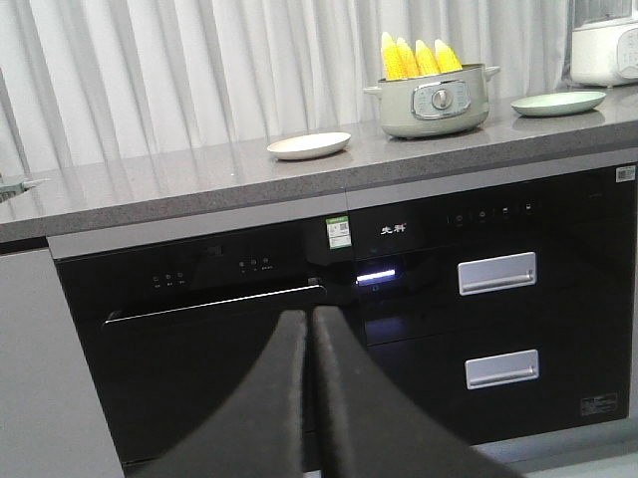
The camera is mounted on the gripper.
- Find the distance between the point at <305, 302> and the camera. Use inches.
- 40.5 inches
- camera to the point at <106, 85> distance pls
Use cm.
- 150.8 centimetres
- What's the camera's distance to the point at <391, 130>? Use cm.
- 113.3 centimetres
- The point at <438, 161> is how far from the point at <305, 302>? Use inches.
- 15.3 inches
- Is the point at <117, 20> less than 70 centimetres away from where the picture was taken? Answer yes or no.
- no
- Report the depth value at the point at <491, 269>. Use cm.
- 105.6 centimetres
